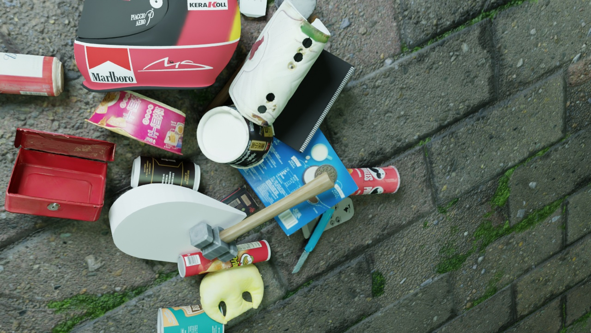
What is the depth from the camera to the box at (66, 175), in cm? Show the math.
Edges: (11, 171), (105, 186)
Physical size across the view ~ 17.3 cm
Size in pixels = sqrt((105 - 11)**2 + (186 - 171)**2) = 95 px
Focal length ~ 420 px
Distance from the camera = focal length * physical size / size in pixels = 420 * 17.3 / 95 = 76.5 cm
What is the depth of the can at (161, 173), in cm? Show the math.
Edges: (131, 171), (200, 175)
Physical size across the view ~ 14.2 cm
Size in pixels = sqrt((200 - 131)**2 + (175 - 171)**2) = 69 px
Distance from the camera = focal length * physical size / size in pixels = 420 * 14.2 / 69 = 86.4 cm
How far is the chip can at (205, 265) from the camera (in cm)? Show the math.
Edges: (177, 267), (270, 248)
Physical size across the view ~ 22.4 cm
Size in pixels = sqrt((270 - 177)**2 + (267 - 248)**2) = 95 px
Distance from the camera = focal length * physical size / size in pixels = 420 * 22.4 / 95 = 99.0 cm
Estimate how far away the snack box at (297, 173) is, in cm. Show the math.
Edges: (261, 200), (335, 151)
Physical size across the view ~ 19.9 cm
Size in pixels = sqrt((335 - 261)**2 + (200 - 151)**2) = 89 px
Distance from the camera = focal length * physical size / size in pixels = 420 * 19.9 / 89 = 93.9 cm
